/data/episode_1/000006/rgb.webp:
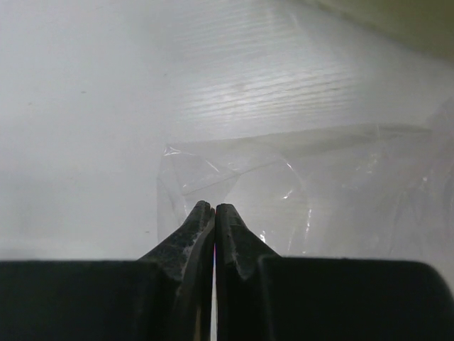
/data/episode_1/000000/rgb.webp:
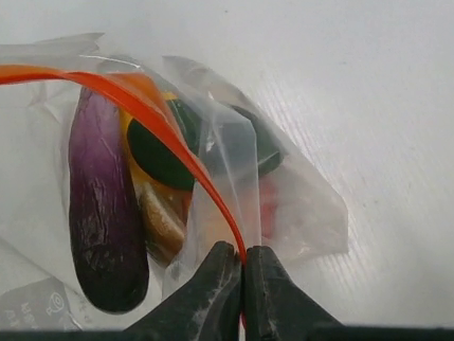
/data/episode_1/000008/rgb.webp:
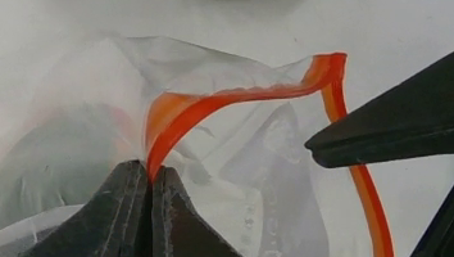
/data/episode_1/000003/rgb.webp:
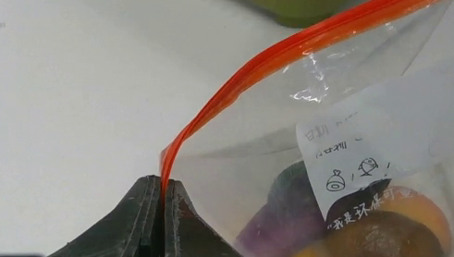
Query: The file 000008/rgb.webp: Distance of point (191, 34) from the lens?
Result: Approx. 49.0 cm
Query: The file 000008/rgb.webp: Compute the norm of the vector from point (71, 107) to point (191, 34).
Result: Approx. 13.6 cm
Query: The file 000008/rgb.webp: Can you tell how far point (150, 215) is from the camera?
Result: Approx. 11.9 cm
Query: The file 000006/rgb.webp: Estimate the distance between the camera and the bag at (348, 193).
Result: Approx. 25.0 cm
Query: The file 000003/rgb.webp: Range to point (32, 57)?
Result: Approx. 48.3 cm
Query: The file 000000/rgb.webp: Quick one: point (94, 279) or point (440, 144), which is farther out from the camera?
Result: Point (440, 144)
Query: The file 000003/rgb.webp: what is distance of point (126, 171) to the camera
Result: Approx. 41.1 cm
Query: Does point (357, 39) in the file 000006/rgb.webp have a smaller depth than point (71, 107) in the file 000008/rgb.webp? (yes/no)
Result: Yes
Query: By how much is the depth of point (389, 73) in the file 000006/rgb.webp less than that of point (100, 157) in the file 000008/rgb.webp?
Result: 15.9 cm
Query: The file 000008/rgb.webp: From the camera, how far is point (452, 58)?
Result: Approx. 19.1 cm
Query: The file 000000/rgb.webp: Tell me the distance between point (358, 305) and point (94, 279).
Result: Approx. 18.4 cm
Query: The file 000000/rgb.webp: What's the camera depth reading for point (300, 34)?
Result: Approx. 37.9 cm
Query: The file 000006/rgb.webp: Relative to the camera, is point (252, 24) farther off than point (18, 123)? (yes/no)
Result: No
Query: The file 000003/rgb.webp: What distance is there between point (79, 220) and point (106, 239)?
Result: Approx. 32.7 cm
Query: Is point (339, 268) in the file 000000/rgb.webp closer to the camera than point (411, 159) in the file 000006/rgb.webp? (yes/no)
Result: No
